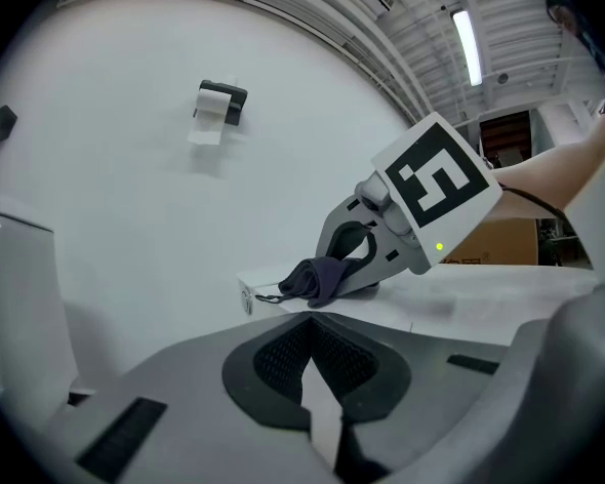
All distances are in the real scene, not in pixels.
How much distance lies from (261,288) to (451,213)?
22.6 centimetres

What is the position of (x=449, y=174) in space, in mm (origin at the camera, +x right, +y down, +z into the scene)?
(96, -44, 72)

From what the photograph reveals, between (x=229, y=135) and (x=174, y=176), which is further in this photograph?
(x=229, y=135)

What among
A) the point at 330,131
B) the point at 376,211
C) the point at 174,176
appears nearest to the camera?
the point at 376,211

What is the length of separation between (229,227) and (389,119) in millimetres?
1953

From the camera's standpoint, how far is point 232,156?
48.8 centimetres

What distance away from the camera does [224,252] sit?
1.543 ft

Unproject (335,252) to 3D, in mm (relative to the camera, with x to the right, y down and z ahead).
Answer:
(40, 13, 182)

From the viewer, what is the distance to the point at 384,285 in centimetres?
20.1

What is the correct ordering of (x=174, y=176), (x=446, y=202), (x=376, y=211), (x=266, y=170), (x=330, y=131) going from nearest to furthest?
1. (x=446, y=202)
2. (x=376, y=211)
3. (x=174, y=176)
4. (x=266, y=170)
5. (x=330, y=131)

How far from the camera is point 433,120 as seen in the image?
2.82 inches

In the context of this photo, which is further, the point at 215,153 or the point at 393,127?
the point at 393,127

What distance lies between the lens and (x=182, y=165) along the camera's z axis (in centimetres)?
39.8

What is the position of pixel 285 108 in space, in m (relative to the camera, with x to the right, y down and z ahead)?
(-0.091, -0.650, 0.610)

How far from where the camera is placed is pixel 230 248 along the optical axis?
482 mm

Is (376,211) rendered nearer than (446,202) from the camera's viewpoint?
No

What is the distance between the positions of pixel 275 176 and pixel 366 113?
3.792ft

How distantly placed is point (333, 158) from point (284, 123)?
309 mm

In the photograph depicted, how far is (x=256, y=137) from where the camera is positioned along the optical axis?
537mm

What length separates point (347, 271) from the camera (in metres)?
0.163

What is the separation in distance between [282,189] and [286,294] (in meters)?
0.499

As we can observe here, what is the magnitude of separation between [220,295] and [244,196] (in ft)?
1.119

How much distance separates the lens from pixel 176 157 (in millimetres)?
387
